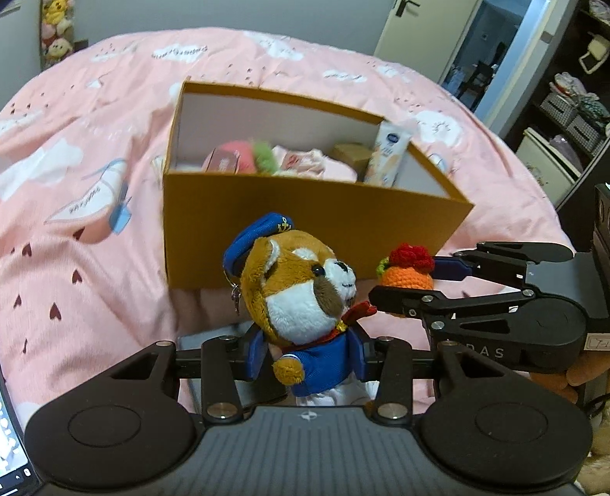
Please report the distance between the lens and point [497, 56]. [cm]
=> 366.2 cm
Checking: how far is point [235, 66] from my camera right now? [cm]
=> 61.1 cm
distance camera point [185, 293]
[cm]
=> 23.9 cm
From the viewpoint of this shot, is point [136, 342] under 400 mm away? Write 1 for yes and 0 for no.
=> 1
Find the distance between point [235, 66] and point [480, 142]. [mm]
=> 667 mm
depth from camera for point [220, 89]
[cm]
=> 30.2 cm
